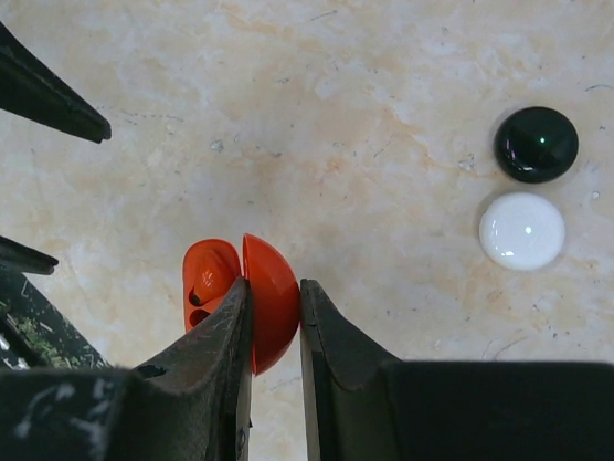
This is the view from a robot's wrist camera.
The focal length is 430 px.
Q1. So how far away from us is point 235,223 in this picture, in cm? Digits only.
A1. 29.9

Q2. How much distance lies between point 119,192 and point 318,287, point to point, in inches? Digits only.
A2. 8.9

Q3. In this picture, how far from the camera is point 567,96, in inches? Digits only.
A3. 11.4

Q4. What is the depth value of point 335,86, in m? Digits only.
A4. 0.302

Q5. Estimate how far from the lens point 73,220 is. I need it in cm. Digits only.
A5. 30.8

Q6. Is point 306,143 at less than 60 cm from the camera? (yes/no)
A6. Yes.

